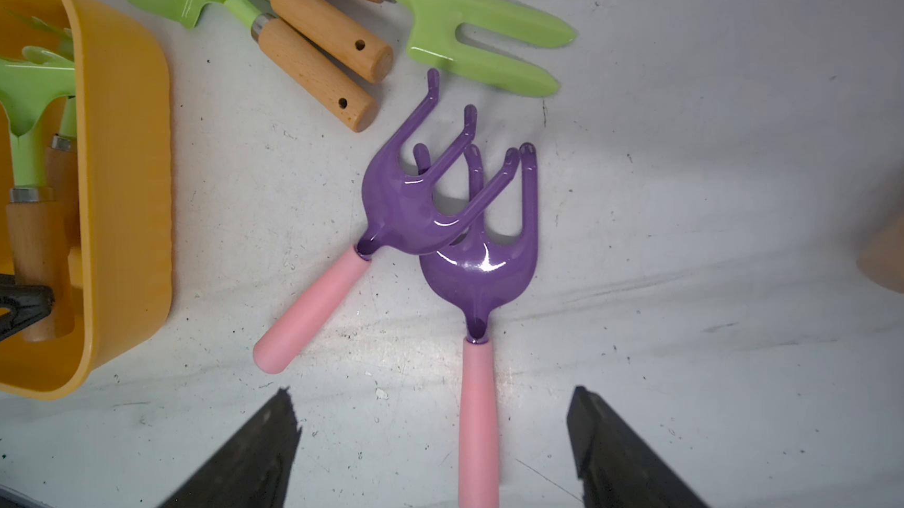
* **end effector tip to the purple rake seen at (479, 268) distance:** 0.116 meters.
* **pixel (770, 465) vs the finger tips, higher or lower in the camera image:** Lower.
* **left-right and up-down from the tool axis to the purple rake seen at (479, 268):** 0.024 meters right / 0.033 meters down.
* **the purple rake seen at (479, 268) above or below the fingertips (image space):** Above.
